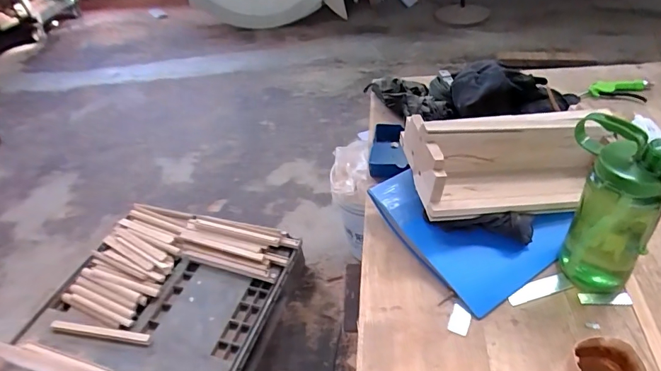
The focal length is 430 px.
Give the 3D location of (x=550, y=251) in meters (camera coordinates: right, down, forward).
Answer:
(0.371, 0.110, 0.695)

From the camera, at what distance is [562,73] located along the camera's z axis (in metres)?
1.143

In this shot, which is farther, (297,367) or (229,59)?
(229,59)

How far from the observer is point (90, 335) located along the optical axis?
4.641ft

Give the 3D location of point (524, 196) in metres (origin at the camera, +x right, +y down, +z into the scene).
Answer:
(0.344, 0.020, 0.732)

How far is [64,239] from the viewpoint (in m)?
1.874

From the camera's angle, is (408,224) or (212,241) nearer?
(408,224)

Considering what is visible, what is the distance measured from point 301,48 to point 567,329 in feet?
7.834

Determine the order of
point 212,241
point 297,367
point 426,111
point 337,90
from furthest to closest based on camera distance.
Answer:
point 337,90 → point 212,241 → point 297,367 → point 426,111

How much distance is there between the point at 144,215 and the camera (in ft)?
5.632

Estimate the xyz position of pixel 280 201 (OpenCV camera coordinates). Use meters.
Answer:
(-0.225, 0.070, 2.006)

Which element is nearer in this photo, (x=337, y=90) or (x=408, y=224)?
(x=408, y=224)

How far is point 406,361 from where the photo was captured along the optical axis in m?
0.622

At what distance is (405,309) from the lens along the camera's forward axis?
680 millimetres

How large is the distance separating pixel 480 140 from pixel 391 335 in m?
0.361

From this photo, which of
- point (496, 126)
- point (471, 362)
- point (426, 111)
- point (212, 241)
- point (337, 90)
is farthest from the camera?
point (337, 90)

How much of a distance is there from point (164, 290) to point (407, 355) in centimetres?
110.1

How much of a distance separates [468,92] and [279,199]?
1.201m

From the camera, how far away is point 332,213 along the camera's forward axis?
1.932 m

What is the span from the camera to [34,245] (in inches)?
73.81

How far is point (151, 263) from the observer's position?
1560 mm

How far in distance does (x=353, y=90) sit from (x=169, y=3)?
3.798ft

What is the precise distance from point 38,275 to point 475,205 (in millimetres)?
1766
